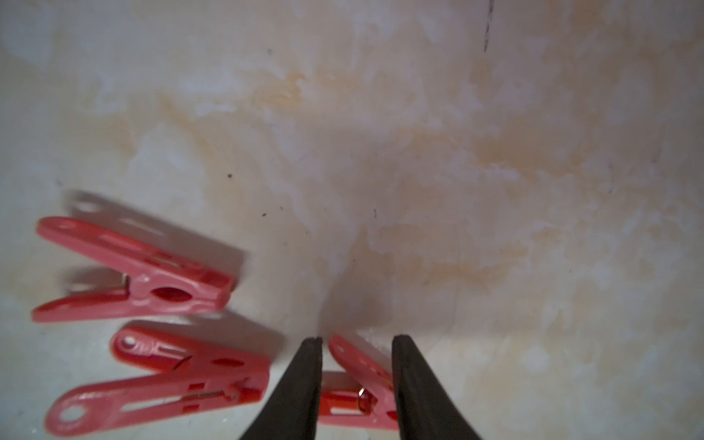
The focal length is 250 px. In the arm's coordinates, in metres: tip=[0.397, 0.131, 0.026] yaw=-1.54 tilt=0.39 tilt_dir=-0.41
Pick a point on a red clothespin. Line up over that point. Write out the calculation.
Red clothespin: pixel (358, 361)
Where the gripper would land: (358, 335)
Error right in the image ≈ -0.002 m
Error up in the image ≈ -0.006 m
Image right, in the arm's axes = (cos(yaw), sin(yaw)) = (cos(-1.54), sin(-1.54)) = (0.031, -1.000)
Image up, in the arm's axes = (-sin(yaw), cos(yaw)) = (1.000, 0.031)
Move = error right × image right + error up × image up = -0.002 × (0.031, -1.000) + (-0.006) × (1.000, 0.031) = (-0.006, 0.002) m
New position = tip + move = (0.397, 0.131) + (-0.006, 0.002) = (0.391, 0.133) m
Distance to move = √((-0.006)² + 0.002²) = 0.006 m
Lined up before moving (within 0.02 m)? 0.006 < 0.02, so yes
